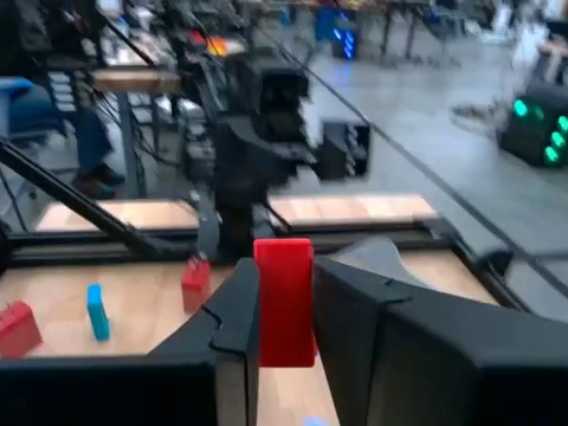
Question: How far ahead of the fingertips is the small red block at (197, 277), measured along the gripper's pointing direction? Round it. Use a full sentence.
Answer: Along the tool axis, the small red block at (197, 277) sits beyond the tool tip by 34 cm.

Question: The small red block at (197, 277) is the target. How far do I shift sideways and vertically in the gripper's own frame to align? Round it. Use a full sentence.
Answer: Move the gripper 8 cm to the left and 20 cm down.

